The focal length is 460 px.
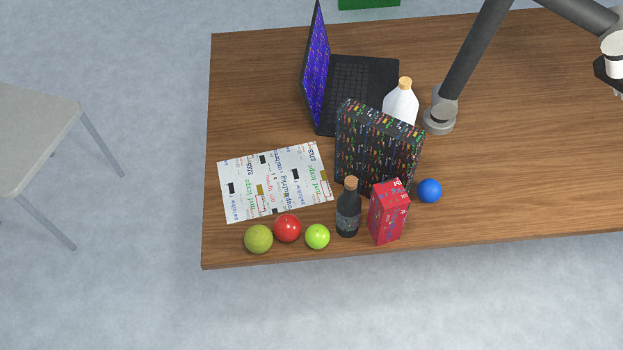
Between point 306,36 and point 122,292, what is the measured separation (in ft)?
3.946

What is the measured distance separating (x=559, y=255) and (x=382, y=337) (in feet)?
2.597

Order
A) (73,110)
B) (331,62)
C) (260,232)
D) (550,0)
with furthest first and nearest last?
(73,110)
(331,62)
(260,232)
(550,0)

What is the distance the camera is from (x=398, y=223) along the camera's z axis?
1.112m

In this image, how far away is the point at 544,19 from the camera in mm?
1655

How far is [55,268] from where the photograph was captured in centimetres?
185.8

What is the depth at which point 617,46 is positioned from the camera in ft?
3.294

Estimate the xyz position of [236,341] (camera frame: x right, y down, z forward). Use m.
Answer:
(-0.273, 0.608, 1.683)

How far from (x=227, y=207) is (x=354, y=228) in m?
0.357

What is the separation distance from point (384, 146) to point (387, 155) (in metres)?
0.027

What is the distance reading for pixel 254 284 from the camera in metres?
1.800

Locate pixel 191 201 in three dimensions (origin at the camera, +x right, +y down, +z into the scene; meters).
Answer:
(-0.524, 0.114, 2.016)

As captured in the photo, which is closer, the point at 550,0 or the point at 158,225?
the point at 550,0

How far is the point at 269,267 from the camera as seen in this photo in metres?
1.838

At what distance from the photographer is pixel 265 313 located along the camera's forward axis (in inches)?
68.35

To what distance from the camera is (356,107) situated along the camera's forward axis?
105.3cm

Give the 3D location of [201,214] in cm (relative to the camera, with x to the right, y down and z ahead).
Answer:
(-47.2, 17.1, 197.6)

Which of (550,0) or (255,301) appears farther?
(255,301)

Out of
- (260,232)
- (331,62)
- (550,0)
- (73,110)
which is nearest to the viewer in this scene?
(550,0)

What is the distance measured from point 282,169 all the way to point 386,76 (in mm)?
483

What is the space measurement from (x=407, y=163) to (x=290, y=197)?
0.368 meters

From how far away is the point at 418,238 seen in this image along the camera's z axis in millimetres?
1196

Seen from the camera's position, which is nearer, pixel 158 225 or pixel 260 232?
pixel 260 232
